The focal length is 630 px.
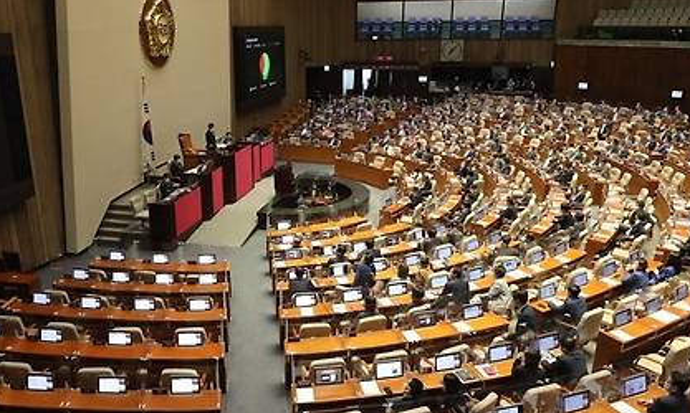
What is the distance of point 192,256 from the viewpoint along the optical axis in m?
15.8

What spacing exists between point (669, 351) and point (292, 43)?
1122 inches

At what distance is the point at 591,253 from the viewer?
13707mm

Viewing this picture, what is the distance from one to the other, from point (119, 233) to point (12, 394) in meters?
8.86

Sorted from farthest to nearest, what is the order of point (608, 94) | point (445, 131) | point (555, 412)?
point (608, 94), point (445, 131), point (555, 412)

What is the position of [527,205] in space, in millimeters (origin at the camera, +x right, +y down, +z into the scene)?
(4772, -35, 17137)

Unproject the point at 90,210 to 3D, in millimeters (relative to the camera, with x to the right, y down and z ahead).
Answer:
(-6678, 108, 16145)

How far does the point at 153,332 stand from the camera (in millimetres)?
10543

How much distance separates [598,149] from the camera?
23484 mm

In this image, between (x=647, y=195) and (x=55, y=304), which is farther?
(x=647, y=195)

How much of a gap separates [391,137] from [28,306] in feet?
60.5

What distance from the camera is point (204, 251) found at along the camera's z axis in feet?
53.3

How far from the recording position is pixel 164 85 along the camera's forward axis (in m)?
19.7

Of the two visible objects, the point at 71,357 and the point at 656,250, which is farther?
the point at 656,250

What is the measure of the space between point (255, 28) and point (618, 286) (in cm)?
2050

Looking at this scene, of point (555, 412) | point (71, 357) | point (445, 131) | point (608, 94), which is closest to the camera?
point (555, 412)

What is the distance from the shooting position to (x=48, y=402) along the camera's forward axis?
7891 mm

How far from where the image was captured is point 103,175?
16.6 metres

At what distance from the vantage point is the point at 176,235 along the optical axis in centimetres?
1615

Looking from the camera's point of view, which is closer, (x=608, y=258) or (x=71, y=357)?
(x=71, y=357)

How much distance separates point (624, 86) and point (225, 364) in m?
28.9

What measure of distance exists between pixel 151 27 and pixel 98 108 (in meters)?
3.72

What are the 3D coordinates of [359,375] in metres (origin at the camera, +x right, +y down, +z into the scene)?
(0.19, 2.33, 8.84)
